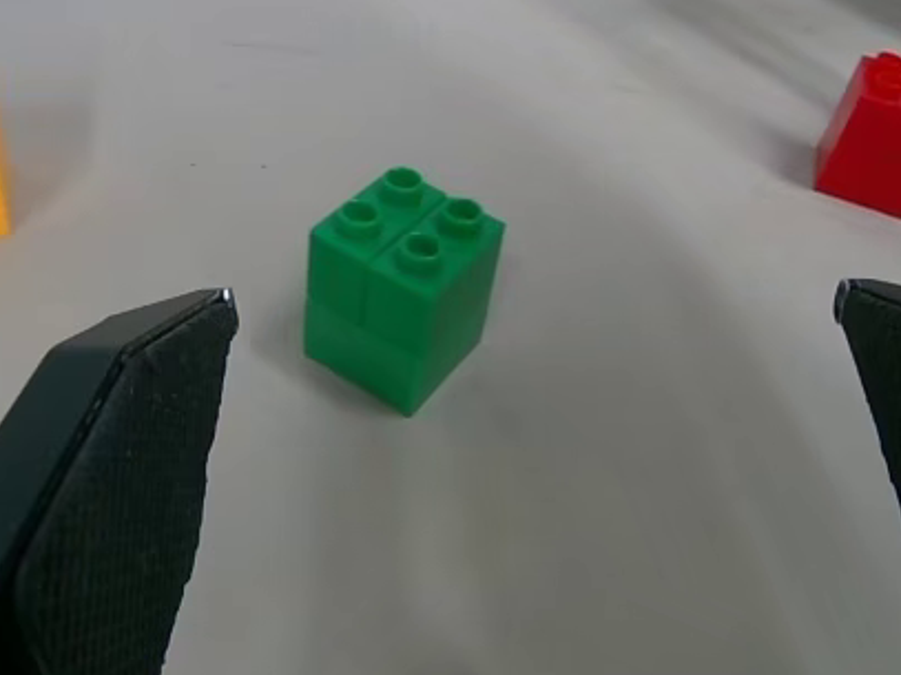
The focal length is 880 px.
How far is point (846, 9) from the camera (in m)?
0.417
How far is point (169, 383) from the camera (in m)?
0.081
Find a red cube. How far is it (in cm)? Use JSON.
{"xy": [893, 127], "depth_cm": 27.0}
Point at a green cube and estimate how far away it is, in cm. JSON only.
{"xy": [406, 257], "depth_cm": 18.0}
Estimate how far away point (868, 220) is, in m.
0.284
